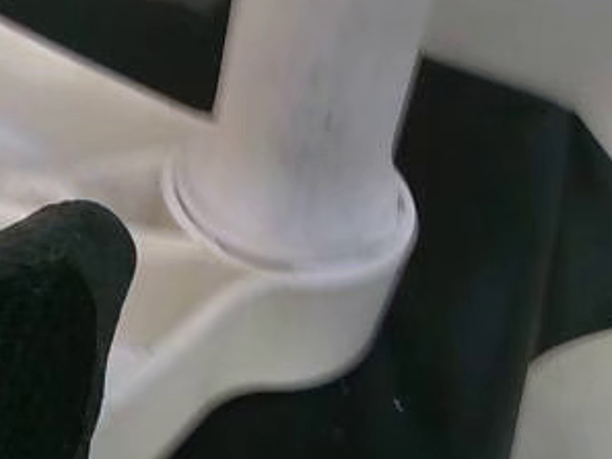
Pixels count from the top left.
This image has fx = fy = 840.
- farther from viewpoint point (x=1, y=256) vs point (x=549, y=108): point (x=549, y=108)
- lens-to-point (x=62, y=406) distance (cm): 7.9
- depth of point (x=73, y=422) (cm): 8.0
